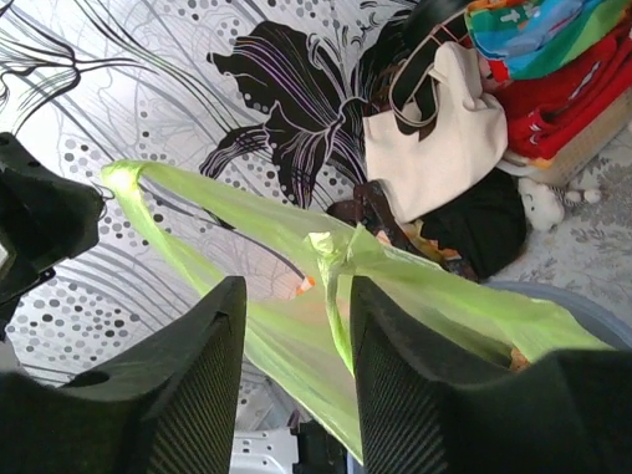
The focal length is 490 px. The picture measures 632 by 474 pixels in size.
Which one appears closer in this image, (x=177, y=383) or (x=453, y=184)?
(x=177, y=383)

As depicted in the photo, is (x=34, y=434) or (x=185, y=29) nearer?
(x=34, y=434)

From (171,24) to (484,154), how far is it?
0.497 m

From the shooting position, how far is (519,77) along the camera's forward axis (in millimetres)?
688

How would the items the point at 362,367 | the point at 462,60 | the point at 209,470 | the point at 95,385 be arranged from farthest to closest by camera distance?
the point at 462,60 → the point at 362,367 → the point at 209,470 → the point at 95,385

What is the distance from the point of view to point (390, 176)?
0.855 meters

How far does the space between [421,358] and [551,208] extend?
2.315 ft

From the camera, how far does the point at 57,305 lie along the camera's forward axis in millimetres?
757

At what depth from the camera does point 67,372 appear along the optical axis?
802mm

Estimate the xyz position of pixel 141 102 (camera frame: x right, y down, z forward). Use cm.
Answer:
(-26.6, -20.4, 71.8)

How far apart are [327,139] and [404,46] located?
22.2 cm

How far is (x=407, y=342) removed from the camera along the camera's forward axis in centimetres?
9.1

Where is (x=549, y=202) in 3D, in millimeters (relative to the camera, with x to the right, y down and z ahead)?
(337, -51, 709)

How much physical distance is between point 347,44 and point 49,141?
52.0 centimetres

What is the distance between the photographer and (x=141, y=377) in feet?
0.235

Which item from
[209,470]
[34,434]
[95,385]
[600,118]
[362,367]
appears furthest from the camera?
[600,118]

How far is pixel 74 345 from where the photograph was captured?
79.1 centimetres

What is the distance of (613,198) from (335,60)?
0.492m

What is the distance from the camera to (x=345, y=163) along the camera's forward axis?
93.5 centimetres

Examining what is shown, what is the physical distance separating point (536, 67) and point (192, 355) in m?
0.725

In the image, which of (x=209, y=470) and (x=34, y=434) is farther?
(x=209, y=470)

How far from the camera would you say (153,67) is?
71.0 cm

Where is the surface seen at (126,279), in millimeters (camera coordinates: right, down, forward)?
(-318, 71, 798)
